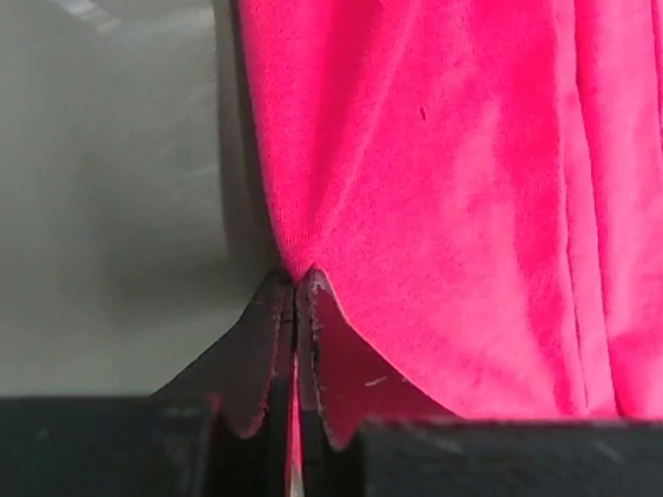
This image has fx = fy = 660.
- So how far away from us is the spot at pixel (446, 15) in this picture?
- about 14.9 centimetres
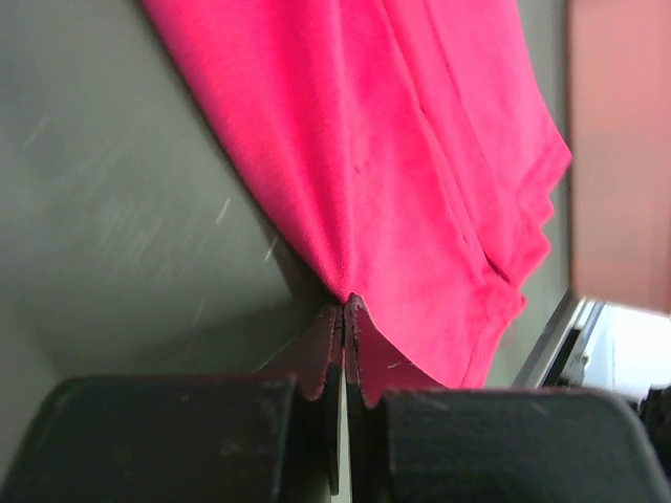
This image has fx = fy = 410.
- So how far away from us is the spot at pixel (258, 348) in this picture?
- about 12.9 centimetres
